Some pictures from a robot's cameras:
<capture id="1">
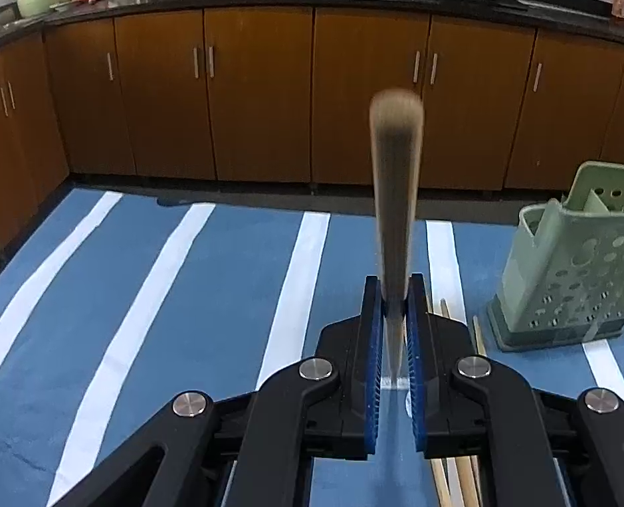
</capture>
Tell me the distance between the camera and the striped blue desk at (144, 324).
13.0 inches.
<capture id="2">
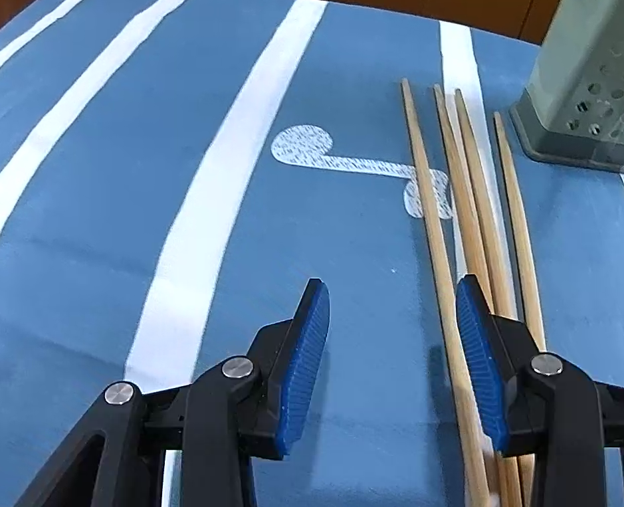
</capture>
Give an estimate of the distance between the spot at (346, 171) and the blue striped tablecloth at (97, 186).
5.3 inches.
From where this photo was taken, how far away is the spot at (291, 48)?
10.7 inches.
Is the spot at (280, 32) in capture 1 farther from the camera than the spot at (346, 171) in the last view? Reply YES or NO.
YES.
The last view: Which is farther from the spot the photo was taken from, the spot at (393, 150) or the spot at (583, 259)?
The spot at (393, 150).
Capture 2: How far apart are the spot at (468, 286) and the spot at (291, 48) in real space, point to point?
9.2 inches.
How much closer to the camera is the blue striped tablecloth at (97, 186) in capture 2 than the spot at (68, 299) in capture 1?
5.9 inches.
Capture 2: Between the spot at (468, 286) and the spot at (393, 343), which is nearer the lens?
The spot at (468, 286).
